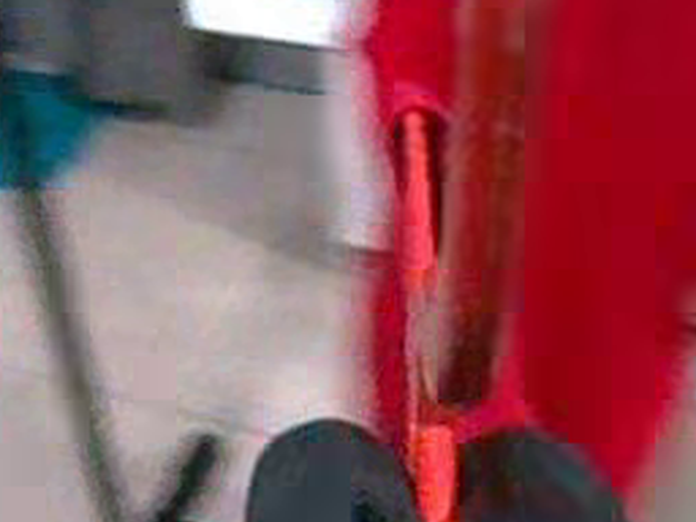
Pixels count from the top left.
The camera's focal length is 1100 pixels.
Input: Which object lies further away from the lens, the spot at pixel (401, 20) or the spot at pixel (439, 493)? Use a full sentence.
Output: Of the pair the spot at pixel (401, 20) and the spot at pixel (439, 493), the one farther out is the spot at pixel (401, 20).
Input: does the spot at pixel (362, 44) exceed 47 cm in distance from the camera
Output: Yes
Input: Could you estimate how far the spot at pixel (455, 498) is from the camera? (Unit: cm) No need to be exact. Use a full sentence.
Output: From the lens, the spot at pixel (455, 498) is about 8 cm away.
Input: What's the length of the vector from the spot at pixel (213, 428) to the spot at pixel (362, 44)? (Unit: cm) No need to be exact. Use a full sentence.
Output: The estimated distance from the spot at pixel (362, 44) to the spot at pixel (213, 428) is 58 cm.
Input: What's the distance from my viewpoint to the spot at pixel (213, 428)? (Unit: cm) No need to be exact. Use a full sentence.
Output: The camera sees the spot at pixel (213, 428) at a depth of 111 cm.
